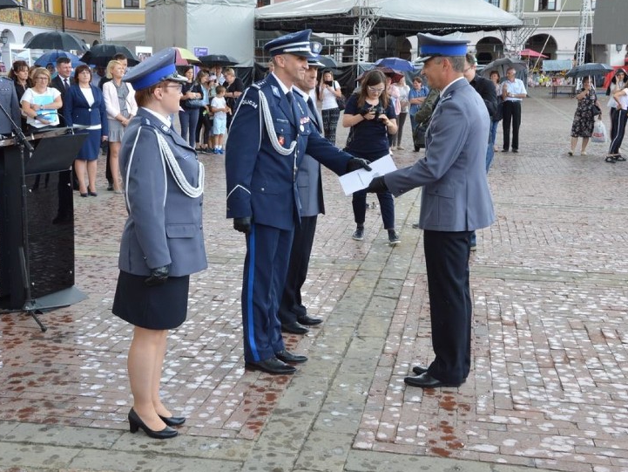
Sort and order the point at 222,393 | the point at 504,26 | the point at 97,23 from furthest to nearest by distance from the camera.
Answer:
1. the point at 97,23
2. the point at 504,26
3. the point at 222,393

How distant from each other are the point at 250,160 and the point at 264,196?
0.74 ft

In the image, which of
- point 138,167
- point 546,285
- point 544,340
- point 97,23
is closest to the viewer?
point 138,167

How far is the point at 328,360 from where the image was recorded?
16.6ft

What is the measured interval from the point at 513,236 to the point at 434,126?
14.8 ft

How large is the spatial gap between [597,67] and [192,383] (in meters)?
26.5

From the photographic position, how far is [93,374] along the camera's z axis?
4.74 metres

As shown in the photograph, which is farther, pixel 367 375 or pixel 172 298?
pixel 367 375

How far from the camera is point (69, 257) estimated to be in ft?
20.6

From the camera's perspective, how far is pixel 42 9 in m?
55.9

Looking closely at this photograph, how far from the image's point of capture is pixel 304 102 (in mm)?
5093

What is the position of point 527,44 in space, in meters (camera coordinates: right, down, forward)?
(15.35, -13.79, 60.58)

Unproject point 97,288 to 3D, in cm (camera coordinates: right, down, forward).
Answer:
(-171, 41, 659)

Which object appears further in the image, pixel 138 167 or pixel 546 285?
pixel 546 285

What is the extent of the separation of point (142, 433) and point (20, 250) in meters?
2.43

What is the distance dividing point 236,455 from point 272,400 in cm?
71

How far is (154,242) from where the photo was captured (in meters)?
3.69

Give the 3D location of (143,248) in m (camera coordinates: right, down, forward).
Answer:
(-0.76, 0.05, 3.72)

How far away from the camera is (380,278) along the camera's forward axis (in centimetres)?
696

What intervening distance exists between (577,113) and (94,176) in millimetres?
9902

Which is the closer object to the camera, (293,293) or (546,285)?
(293,293)

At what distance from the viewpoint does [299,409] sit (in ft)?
14.1

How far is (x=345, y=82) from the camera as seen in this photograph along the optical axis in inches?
1274
